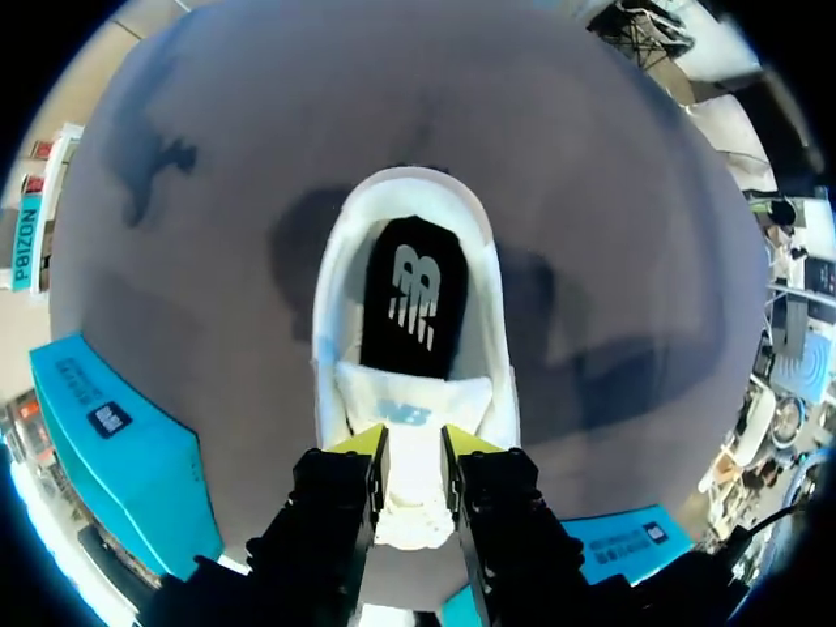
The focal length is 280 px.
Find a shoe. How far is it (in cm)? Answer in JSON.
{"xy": [410, 345], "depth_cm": 16.1}
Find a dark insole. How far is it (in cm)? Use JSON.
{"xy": [416, 273], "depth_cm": 15.5}
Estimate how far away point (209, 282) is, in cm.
19.3
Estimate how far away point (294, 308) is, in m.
0.20
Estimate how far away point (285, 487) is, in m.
0.23
